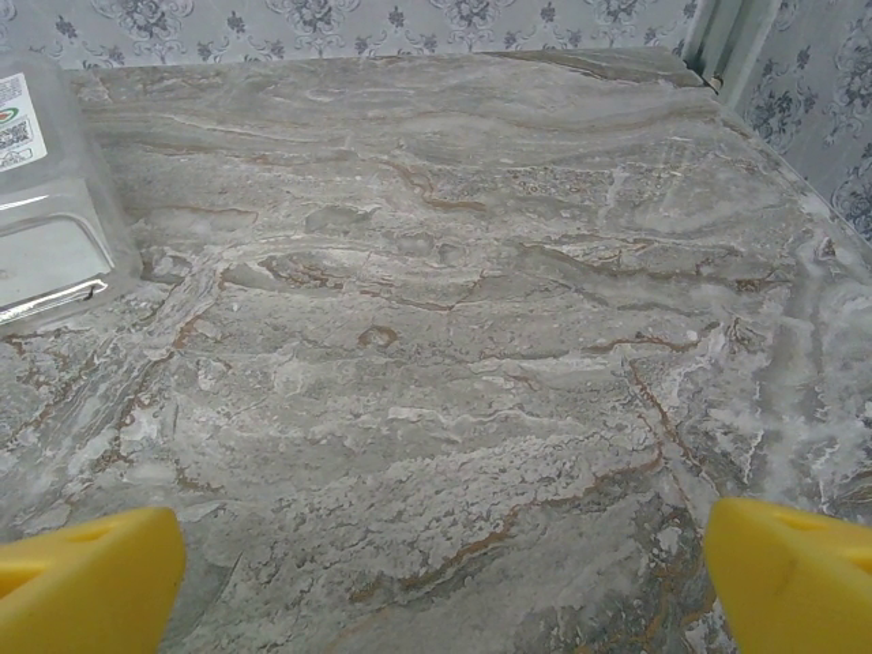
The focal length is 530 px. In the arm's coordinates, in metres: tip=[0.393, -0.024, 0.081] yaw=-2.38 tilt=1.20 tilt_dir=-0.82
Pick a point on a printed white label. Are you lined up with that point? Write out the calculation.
Printed white label: at (22, 146)
Going straight down, the gripper lands at: (440, 630)
Error right in the image: about -0.153 m
Error up in the image: about 0.148 m
Image right, in the arm's axes = (cos(yaw), sin(yaw)) = (cos(-2.38), sin(-2.38)) = (-0.724, -0.690)
Image up, in the arm's axes = (-sin(yaw), cos(yaw)) = (0.690, -0.724)
Move = error right * image right + error up * image up = -0.153 * (-0.724, -0.690) + 0.148 * (0.690, -0.724) = (0.213, -0.002) m
Target = tip + move = (0.393, -0.024) + (0.213, -0.002) = (0.606, -0.026) m
Distance to move = sqrt(0.213^2 + (-0.002)^2) = 0.213 m
Lined up (within 0.02 m)? 0.213 >= 0.02, so no
